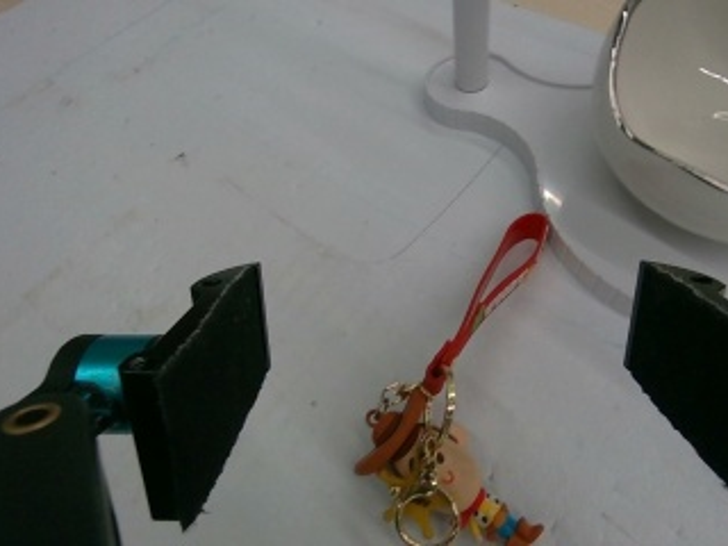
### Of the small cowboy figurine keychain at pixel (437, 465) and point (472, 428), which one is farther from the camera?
Point (472, 428)

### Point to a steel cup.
Steel cup not visible

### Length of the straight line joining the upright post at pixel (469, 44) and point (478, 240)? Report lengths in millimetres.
About 114 mm

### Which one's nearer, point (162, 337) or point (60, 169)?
Point (162, 337)

